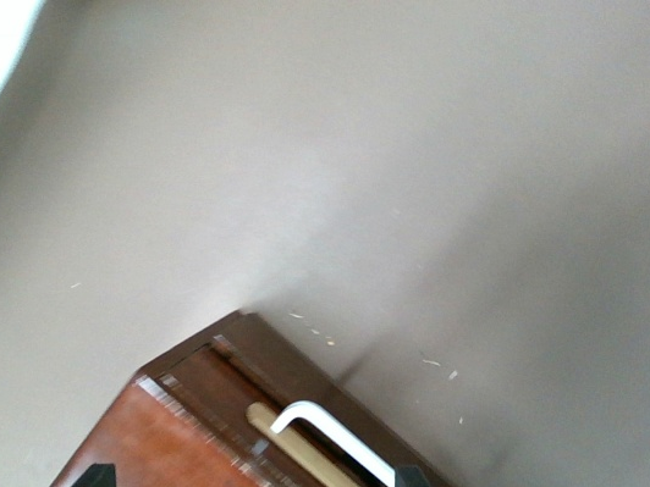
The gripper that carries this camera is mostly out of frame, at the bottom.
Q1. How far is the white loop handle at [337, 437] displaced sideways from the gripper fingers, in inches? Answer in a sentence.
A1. With respect to the gripper tips, the lateral displacement of the white loop handle at [337, 437] is 1.8 in right.

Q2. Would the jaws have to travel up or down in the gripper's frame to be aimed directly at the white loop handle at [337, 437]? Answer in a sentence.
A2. To aim directly at the white loop handle at [337, 437], the end effector must shift, in its own frame, down.

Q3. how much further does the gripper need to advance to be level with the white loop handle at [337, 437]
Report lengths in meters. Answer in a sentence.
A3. Measured along the approach axis, the fingertips are short of the white loop handle at [337, 437] by 0.158 m.

